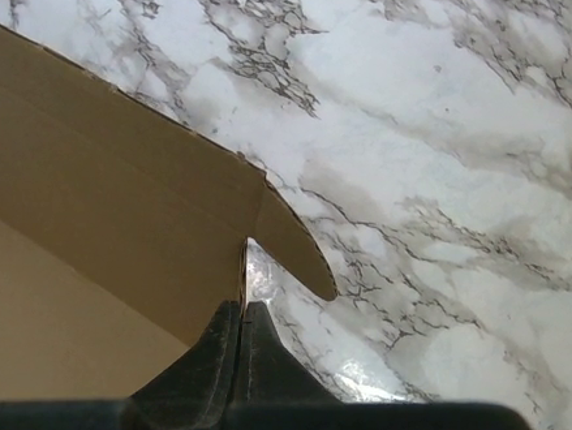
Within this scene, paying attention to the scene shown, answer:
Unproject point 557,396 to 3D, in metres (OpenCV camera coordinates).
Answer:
(0.143, 0.096, 0.268)

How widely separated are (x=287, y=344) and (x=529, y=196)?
0.532 feet

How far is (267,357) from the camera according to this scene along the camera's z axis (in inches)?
3.82

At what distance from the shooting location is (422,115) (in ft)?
1.022

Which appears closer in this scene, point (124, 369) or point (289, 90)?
point (124, 369)

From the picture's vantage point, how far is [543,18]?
33.0 cm

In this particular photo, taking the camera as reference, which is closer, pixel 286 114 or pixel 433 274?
pixel 433 274

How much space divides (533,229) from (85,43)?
29.3cm

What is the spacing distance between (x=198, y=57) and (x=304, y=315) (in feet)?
0.561

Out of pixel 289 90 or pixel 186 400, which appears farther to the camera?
pixel 289 90

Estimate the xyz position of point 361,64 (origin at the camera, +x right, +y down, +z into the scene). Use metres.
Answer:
(0.046, -0.092, 0.321)

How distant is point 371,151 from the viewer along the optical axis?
0.305 m

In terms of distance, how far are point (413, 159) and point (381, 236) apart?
51 millimetres

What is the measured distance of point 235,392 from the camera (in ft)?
0.267

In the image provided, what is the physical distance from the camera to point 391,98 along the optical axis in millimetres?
314

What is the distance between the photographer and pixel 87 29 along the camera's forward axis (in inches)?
12.86

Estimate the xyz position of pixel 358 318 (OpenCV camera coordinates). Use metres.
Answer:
(0.040, 0.057, 0.278)

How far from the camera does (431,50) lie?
0.324 meters

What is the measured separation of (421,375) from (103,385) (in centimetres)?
17.0

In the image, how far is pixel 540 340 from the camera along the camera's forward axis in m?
0.276

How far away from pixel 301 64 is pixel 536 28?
14.8 centimetres

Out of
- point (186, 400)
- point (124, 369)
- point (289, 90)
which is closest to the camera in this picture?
point (186, 400)

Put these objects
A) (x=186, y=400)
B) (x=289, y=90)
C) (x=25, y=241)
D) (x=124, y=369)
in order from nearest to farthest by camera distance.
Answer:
1. (x=186, y=400)
2. (x=124, y=369)
3. (x=25, y=241)
4. (x=289, y=90)
